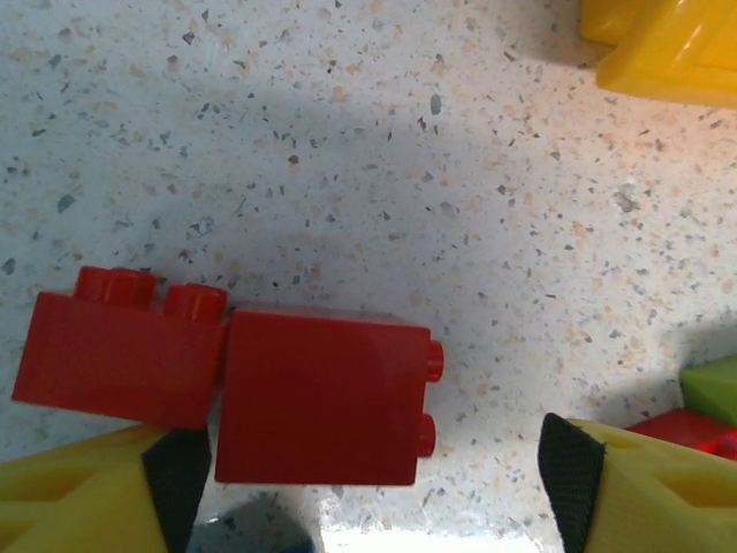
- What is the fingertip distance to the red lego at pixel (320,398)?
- roughly 1.8 cm
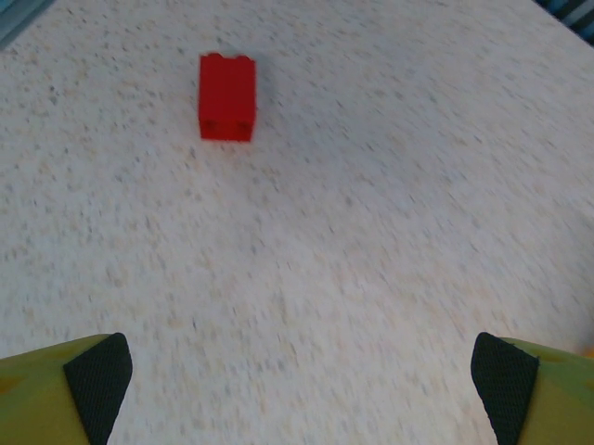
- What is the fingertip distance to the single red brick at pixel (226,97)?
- roughly 15.3 cm
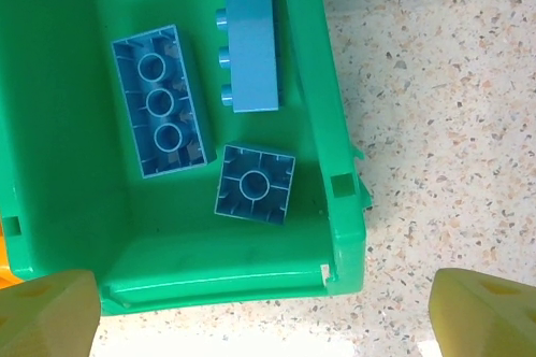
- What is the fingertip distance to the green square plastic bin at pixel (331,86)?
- roughly 6.2 cm
